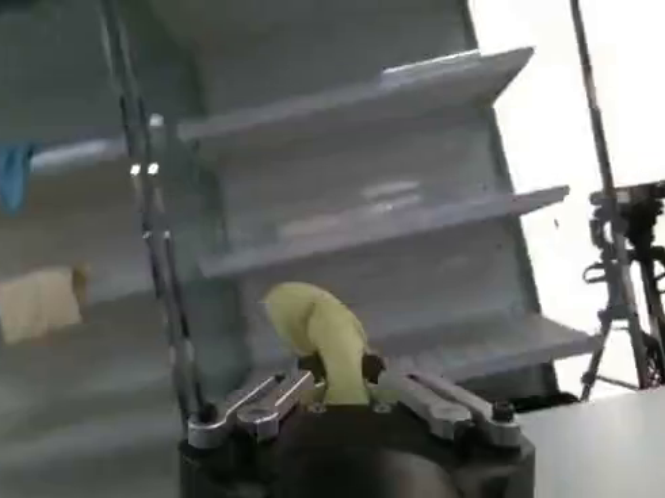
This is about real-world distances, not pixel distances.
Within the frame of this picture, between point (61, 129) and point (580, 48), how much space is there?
4.240 feet

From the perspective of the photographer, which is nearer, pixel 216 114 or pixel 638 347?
pixel 638 347

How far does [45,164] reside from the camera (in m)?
1.08

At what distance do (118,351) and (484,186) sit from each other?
1.29 meters

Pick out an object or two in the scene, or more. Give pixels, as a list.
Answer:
- shirt (320, 337)

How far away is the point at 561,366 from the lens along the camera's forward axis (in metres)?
1.40

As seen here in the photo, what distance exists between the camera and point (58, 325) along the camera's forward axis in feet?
3.42

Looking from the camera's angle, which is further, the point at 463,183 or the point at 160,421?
the point at 463,183

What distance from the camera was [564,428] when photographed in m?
0.57

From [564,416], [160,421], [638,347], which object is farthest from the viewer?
[160,421]

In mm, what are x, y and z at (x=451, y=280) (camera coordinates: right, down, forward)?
(372, 100, 1417)

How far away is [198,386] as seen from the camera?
0.96 metres

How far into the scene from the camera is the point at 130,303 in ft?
4.61

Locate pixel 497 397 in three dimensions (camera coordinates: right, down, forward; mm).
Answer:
(504, 454, 1380)

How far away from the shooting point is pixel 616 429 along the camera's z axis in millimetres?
543

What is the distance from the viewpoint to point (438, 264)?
1416 mm

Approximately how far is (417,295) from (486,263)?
9.39 inches

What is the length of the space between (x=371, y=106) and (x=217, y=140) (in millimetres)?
413
